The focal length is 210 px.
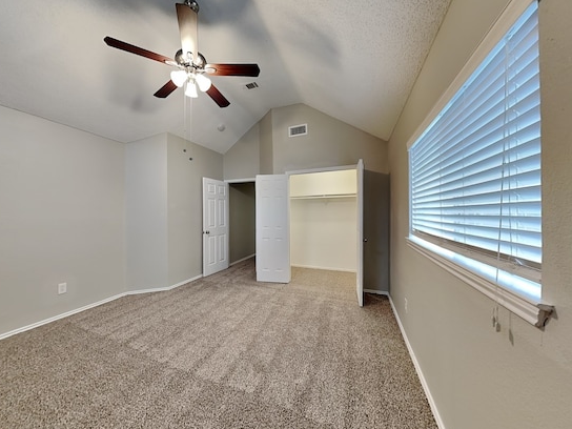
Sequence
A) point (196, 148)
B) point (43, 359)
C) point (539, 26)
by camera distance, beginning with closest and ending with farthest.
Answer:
1. point (539, 26)
2. point (43, 359)
3. point (196, 148)

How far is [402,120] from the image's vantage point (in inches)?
94.4

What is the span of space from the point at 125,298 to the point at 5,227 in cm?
161

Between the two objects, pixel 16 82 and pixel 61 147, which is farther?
pixel 61 147

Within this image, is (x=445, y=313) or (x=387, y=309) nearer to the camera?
(x=445, y=313)

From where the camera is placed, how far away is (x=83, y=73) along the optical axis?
204 centimetres

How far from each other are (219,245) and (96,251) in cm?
200

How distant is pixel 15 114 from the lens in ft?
6.78

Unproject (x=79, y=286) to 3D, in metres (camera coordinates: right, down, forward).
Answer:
(-2.78, 0.96, 2.62)

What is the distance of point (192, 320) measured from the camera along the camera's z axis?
7.98 feet

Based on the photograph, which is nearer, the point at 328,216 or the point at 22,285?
the point at 22,285

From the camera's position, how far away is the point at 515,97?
0.78 meters

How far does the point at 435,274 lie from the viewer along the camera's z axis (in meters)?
1.45

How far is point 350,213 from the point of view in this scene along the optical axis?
427 centimetres

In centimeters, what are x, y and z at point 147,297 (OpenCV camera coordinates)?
(-210, 124, 303)

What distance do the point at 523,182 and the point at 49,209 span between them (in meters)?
3.97

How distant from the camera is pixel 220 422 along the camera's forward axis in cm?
128

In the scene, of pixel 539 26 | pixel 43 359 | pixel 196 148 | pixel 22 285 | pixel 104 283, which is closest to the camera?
pixel 539 26

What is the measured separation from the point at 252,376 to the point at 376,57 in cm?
269

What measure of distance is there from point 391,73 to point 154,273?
392cm

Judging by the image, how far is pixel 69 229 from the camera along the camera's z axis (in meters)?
2.54

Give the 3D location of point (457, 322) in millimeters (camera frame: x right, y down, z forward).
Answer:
(852, 542, 1147)

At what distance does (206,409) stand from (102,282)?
266 cm
